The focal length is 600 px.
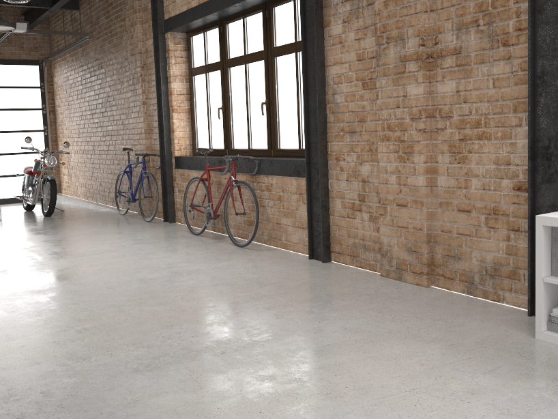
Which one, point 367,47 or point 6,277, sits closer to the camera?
point 367,47

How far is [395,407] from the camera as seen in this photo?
262cm

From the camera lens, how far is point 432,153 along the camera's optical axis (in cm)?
439

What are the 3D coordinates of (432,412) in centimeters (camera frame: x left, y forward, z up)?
(-64, 256, -84)

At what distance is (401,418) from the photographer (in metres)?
2.52

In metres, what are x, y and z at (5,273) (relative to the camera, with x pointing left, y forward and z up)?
(2.52, 5.51, -0.59)

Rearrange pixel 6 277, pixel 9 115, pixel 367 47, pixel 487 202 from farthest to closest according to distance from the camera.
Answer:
pixel 9 115 → pixel 6 277 → pixel 367 47 → pixel 487 202

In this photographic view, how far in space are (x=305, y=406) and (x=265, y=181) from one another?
12.5ft

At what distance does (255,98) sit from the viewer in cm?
679

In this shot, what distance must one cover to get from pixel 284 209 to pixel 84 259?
2.05m

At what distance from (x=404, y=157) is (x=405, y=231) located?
22.0 inches

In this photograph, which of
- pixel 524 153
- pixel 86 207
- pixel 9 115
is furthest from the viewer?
pixel 9 115

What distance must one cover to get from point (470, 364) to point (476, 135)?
5.38 ft

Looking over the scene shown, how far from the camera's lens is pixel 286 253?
5.94 m

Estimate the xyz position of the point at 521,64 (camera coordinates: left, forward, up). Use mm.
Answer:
(-1483, 3711, 888)

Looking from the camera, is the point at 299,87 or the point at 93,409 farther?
the point at 299,87

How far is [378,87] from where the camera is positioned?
15.3 ft

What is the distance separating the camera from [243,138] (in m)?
7.10

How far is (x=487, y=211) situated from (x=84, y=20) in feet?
29.8

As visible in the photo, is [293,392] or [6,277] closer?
[293,392]

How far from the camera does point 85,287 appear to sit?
4.87 meters

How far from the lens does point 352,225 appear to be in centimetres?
520

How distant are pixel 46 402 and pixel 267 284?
2.25m
